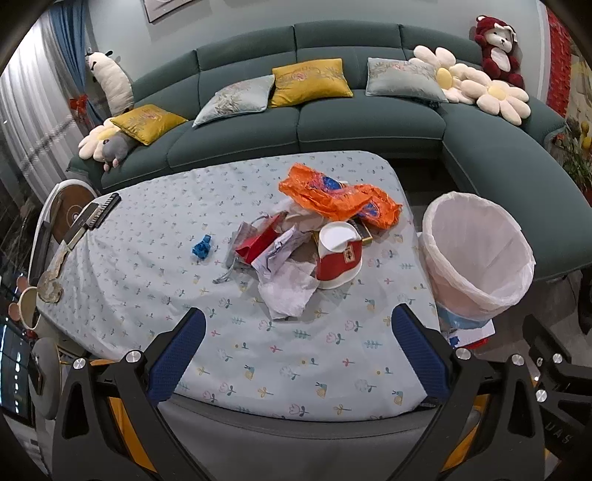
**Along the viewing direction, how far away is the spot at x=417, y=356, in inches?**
Approximately 3.1 in

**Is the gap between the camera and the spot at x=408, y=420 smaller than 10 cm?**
No

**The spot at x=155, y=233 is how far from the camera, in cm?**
Approximately 48.5 cm

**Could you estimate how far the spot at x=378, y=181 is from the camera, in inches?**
Approximately 18.6 in

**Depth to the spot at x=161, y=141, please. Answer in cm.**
Approximately 111.1 cm

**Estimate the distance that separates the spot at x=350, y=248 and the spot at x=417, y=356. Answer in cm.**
Approximately 23.1 cm

